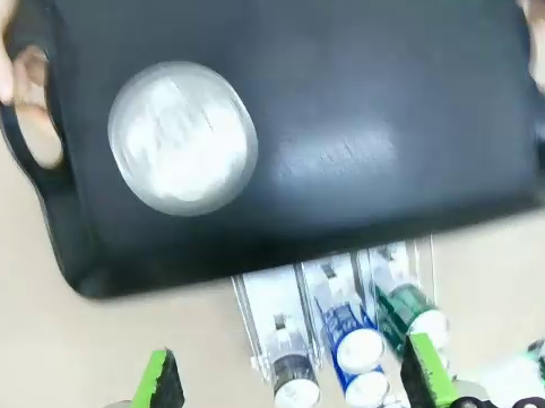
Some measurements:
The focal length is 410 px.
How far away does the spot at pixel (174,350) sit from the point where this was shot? around 52.3 cm
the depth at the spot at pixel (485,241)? around 53.7 cm
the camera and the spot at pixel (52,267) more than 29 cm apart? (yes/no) yes
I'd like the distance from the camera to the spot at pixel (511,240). around 54.2 cm
